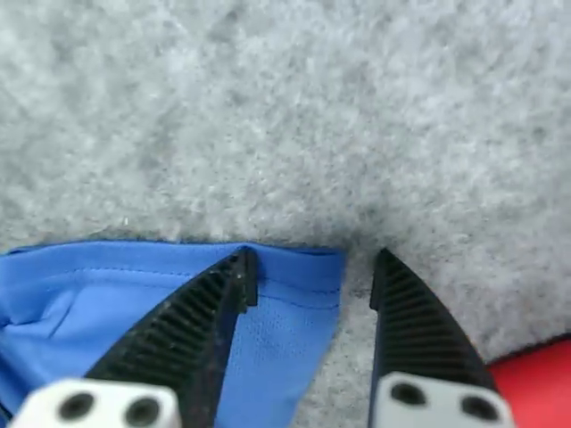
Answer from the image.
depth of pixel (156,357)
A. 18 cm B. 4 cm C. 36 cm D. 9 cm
D

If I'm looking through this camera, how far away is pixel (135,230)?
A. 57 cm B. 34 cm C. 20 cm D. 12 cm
D

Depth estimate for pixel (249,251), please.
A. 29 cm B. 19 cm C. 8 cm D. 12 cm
D

